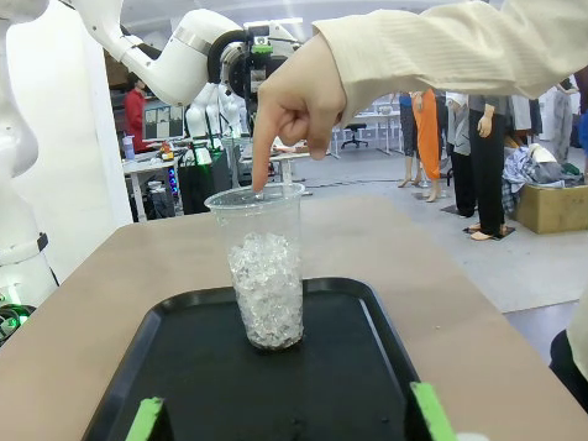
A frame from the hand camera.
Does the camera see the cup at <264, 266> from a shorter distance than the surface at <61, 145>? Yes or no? yes
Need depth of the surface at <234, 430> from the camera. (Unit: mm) 298 millimeters
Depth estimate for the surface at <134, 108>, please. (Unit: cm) 398.2 centimeters
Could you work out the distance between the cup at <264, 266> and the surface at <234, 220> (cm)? 4.8 centimeters
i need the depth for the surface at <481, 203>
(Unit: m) 3.155 meters
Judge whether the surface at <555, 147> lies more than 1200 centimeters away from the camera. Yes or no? no
